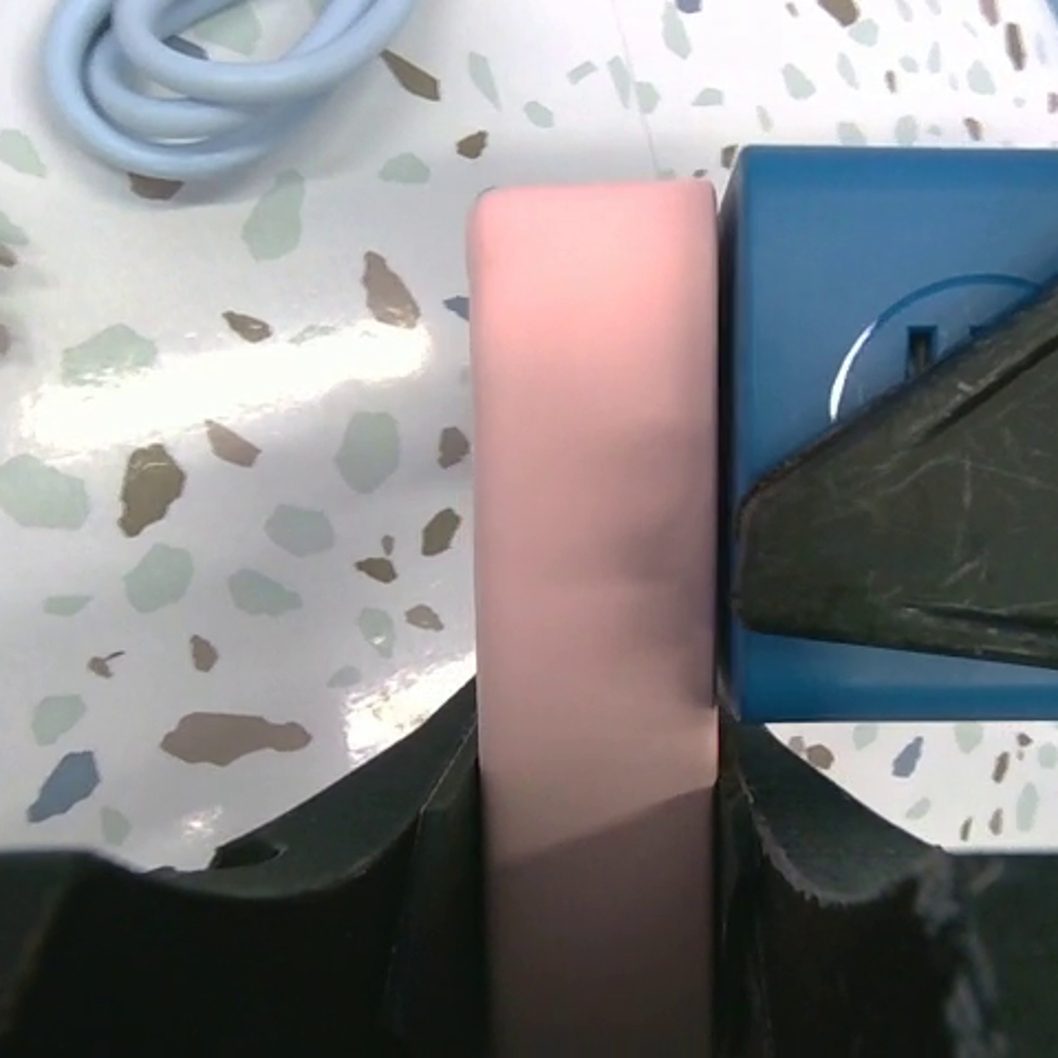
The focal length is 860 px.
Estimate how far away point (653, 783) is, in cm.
9.7
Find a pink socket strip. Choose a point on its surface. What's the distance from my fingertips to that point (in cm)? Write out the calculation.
Where the fingertips would meet: at (608, 678), depth ~ 14.8 cm
Pink socket strip: at (589, 276), depth ~ 8.9 cm
Ahead = object depth - fingertip depth = 8.9 - 14.8 = -5.9 cm
Right of the fingertips ~ 0.1 cm
Down from the fingertips ~ -5.1 cm
Distance = sqrt(ahead**2 + right**2 + down**2) = sqrt((-5.9)**2 + 0.1**2 + (-5.1)**2) = 7.8 cm
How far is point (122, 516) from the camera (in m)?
0.186
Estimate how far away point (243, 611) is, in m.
0.200
